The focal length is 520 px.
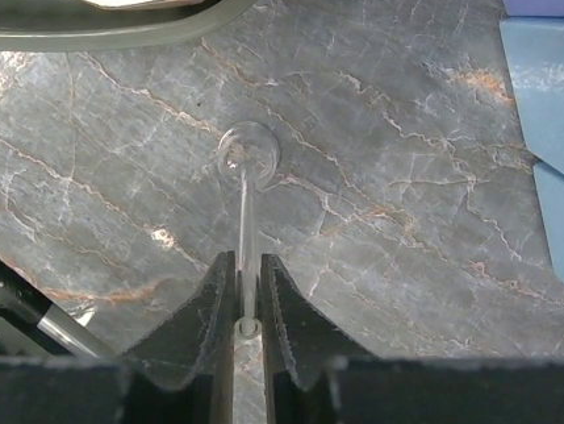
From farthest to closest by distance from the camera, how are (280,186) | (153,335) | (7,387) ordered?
(280,186)
(153,335)
(7,387)

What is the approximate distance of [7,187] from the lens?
0.295 meters

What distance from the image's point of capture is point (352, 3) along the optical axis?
0.842 feet

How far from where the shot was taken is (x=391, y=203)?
0.295 metres

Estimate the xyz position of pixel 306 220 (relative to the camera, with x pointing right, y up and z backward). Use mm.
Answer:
(14, -5, -299)

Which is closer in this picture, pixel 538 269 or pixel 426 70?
pixel 426 70

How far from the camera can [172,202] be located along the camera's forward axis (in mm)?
296

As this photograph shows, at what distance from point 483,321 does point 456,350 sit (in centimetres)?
2.5

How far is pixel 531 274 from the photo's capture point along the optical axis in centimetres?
30.9

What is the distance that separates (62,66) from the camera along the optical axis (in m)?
0.269

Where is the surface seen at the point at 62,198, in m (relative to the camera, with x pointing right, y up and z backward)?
(-0.130, 0.008, -0.296)

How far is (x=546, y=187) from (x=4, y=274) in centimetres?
32.0

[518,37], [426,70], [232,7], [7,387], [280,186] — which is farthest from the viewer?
[280,186]

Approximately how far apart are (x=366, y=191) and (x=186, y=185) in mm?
102

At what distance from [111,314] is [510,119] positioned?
261 millimetres

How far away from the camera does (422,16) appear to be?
25.8cm

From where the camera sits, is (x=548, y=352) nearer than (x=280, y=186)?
No

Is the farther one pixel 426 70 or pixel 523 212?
pixel 523 212

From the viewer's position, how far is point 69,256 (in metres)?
0.310

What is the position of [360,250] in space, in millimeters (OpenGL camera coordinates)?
(46, -23, -305)

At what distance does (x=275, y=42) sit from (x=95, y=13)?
0.090 m

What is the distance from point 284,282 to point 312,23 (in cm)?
18.1

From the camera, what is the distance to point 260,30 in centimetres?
26.2
